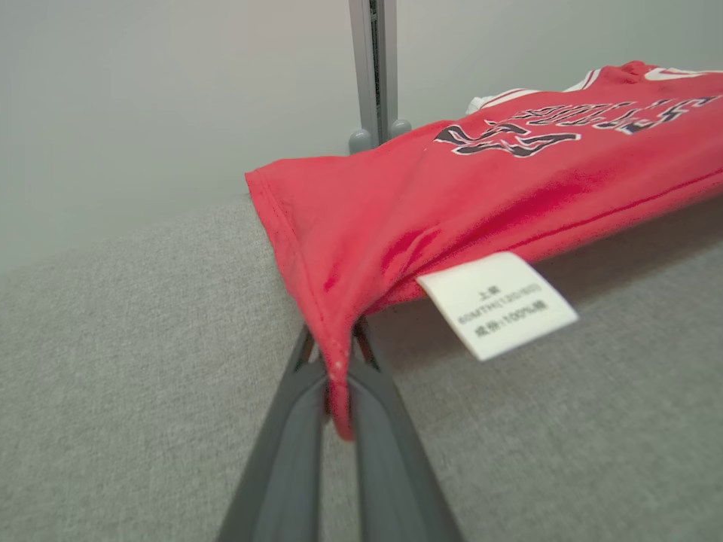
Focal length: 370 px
Question: Can you tell if the pale wall near (88, 112) is more than 10 inches away from the camera?
Answer: yep

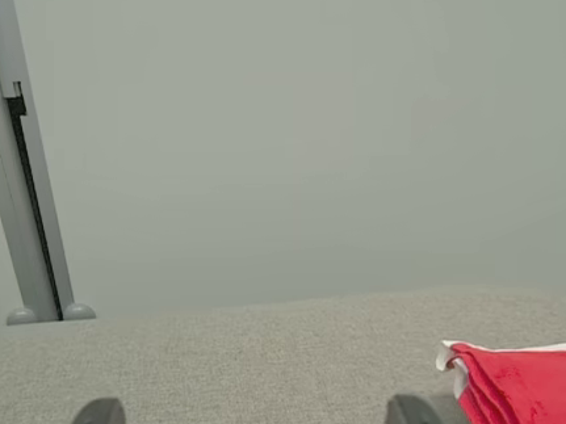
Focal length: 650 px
Question: Can you tell if the spot at pixel (108, 238) is more than 80 inches away from the camera?
Answer: nope

